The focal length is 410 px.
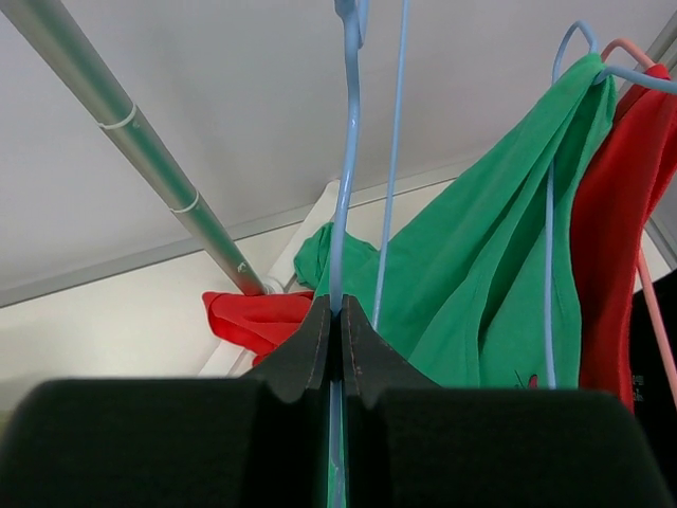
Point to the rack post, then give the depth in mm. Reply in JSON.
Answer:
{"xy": [132, 121], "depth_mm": 207}

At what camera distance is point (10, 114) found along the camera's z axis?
343mm

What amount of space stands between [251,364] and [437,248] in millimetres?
271

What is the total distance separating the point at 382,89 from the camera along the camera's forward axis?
1.422 feet

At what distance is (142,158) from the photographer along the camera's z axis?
22.5cm

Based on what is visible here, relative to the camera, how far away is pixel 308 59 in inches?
14.87

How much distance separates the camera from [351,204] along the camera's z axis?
0.571 meters

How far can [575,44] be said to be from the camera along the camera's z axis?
452 mm

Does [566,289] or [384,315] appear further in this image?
[384,315]

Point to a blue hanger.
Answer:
(349, 159)

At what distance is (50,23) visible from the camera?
0.515 feet

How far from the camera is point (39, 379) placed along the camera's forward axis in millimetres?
505

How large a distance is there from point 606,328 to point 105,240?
1.790 feet

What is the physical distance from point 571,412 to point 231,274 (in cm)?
37.9

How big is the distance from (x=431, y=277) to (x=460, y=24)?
0.246 metres

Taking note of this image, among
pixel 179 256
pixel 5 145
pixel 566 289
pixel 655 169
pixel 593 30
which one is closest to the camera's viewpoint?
pixel 655 169

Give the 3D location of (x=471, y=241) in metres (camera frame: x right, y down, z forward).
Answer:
(0.093, -0.012, 0.291)

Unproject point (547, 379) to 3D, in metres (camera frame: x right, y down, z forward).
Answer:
(0.120, 0.070, 0.238)

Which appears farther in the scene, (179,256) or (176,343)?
(179,256)
